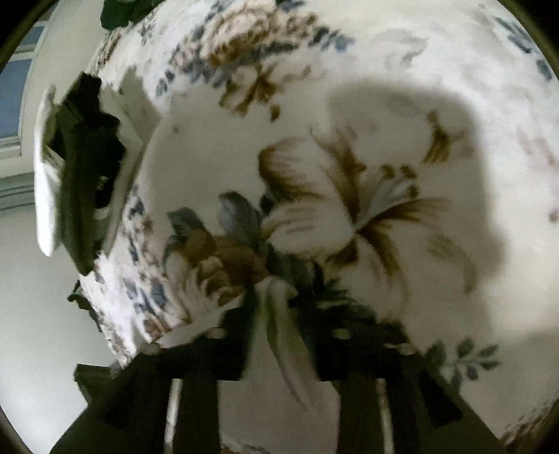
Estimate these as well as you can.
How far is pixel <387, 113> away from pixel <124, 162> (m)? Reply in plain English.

The real-world distance between pixel <387, 113> and pixel <124, 162> is approximately 0.299 metres.

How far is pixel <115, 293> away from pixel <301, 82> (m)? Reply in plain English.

The real-world distance between pixel <115, 293> and pixel <301, 82> is approximately 0.490 metres.

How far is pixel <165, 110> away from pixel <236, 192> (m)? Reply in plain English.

The real-world distance between pixel <165, 110> and pixel <236, 192> is approximately 0.157 metres.

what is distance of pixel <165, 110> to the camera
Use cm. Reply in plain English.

Pixel <165, 110> appears at a camera distance of 19.6 centimetres.

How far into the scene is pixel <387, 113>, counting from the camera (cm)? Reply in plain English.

In camera coordinates, pixel <387, 113> has a depth of 10.0 centimetres.

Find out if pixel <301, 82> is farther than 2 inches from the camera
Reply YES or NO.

YES.

